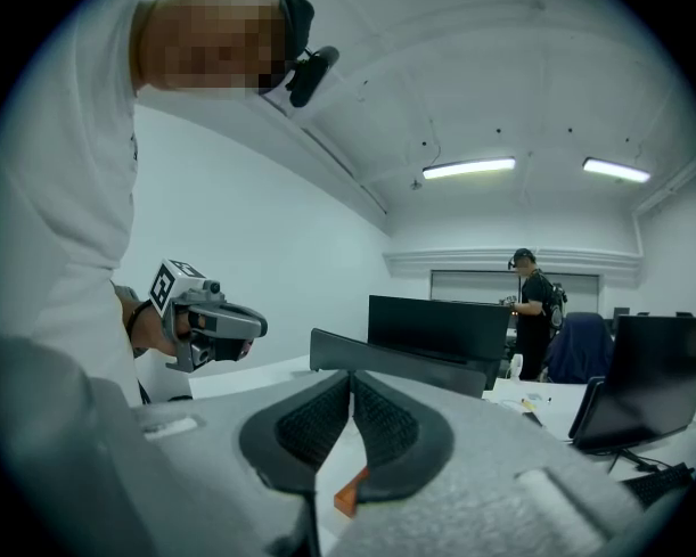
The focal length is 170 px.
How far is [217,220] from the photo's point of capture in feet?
4.009

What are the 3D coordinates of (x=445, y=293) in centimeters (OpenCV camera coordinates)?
(209.3, 30.8, 335.3)

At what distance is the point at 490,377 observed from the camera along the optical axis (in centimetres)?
52.0

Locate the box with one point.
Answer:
(349, 492)

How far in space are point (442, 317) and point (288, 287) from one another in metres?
1.530

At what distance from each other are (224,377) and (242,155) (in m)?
1.857

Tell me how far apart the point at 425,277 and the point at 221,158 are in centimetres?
380.7

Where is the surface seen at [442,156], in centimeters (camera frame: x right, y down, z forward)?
(150.8, -199.5, 224.1)

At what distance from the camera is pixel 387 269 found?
3.722 m

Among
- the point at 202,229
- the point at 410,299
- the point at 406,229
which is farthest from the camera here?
the point at 406,229

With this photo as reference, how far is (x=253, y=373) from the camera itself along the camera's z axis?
0.794 meters

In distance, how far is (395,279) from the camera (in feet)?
12.743

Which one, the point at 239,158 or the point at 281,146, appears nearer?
the point at 239,158

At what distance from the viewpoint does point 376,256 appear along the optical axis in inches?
130.91

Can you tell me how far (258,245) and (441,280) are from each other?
3.480 meters

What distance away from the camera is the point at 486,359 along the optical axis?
54.9cm

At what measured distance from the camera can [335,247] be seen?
2396 millimetres

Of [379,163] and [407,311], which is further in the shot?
[379,163]
